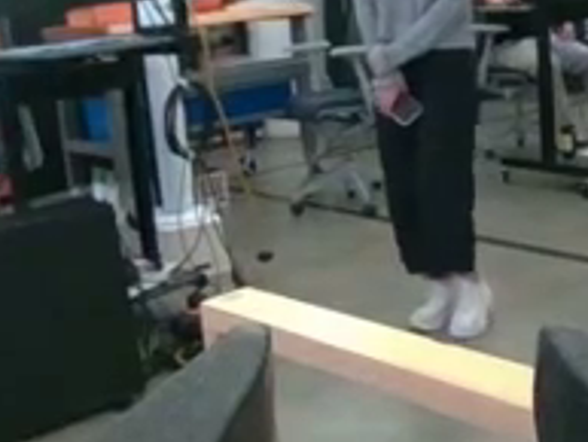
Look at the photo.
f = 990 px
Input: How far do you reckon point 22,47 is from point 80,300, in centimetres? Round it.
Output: approx. 70 cm
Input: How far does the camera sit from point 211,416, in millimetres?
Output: approx. 82 mm
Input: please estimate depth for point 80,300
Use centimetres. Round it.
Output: approx. 274 cm
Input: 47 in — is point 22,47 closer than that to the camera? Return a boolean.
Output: false
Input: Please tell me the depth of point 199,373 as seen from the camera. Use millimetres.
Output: approx. 93 mm
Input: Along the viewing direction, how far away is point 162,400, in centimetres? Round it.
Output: approx. 9 cm
